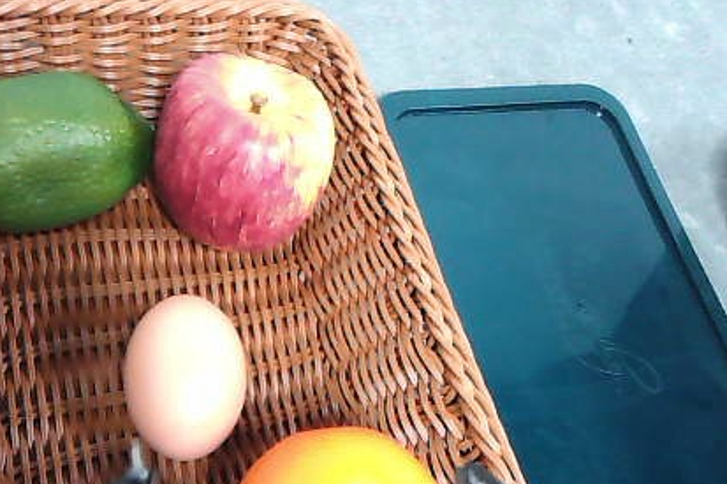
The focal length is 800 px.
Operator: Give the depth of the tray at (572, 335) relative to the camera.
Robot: Around 39.3cm
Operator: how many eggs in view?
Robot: one egg
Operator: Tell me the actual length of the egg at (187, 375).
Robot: Around 6.1cm
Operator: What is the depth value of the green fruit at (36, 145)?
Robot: Around 28.6cm
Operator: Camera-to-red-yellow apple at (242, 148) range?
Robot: Around 29.3cm
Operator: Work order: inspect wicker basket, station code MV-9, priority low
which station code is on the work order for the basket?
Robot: MV-9
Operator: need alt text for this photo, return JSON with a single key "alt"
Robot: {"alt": "Wicker basket holding a green fruit, an apple, an egg and a round orange item, next to a dark teal tray"}
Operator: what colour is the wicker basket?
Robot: The wicker basket is orange-brown.
